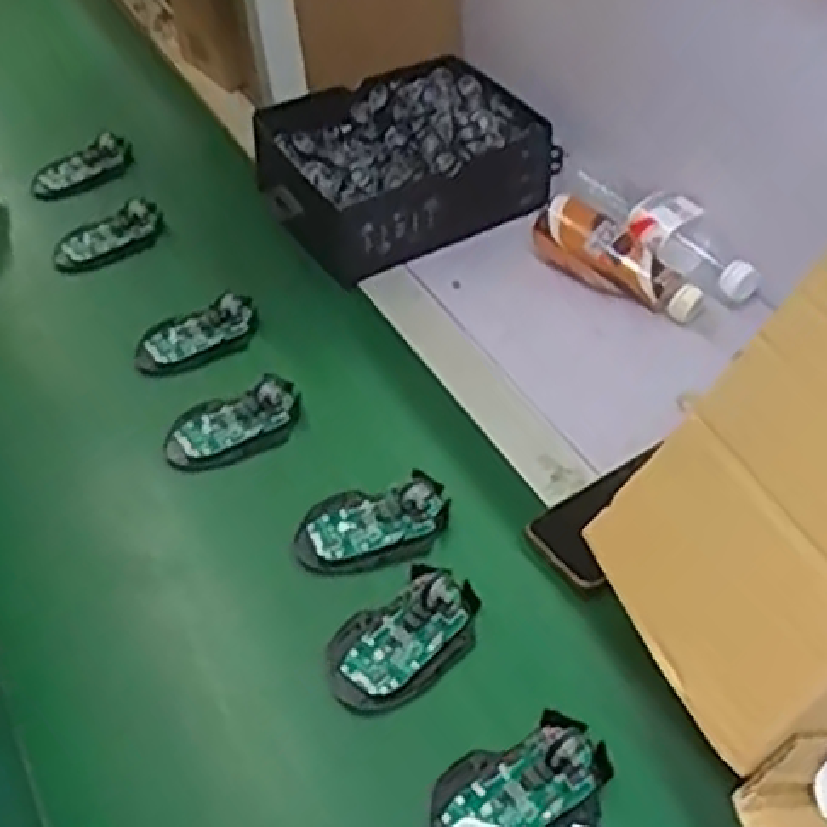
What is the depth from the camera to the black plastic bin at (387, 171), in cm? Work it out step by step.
Edges: (285, 228), (547, 120)
True size across the line of sight ≈ 28.2 cm
Size in pixels = sqrt((547 - 285)^2 + (228 - 120)^2) = 283 px
Focal length ≈ 1060 px
Depth = focal length * true size / size in pixels = 1060 * 28.2 / 283 = 105.6 cm
